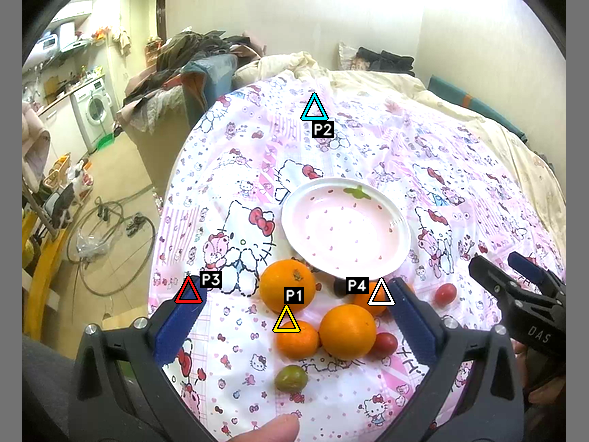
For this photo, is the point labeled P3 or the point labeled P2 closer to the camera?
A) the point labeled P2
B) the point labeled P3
B
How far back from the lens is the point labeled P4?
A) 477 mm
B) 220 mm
B
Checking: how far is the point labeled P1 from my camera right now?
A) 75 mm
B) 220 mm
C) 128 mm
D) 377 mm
B
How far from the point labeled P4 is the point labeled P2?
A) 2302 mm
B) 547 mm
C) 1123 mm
B
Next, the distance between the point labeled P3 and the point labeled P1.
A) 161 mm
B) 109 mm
A
